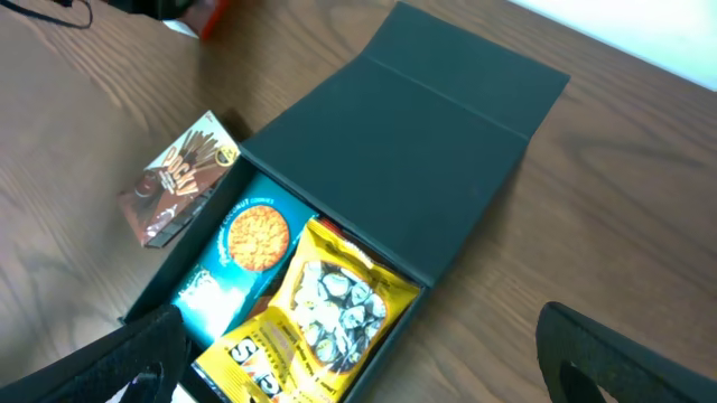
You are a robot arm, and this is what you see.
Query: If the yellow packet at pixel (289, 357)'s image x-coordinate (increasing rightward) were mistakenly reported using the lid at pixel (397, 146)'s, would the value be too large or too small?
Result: too large
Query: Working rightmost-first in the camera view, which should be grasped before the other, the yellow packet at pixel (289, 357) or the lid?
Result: the lid
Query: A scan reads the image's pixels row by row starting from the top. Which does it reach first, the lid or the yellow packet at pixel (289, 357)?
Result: the lid
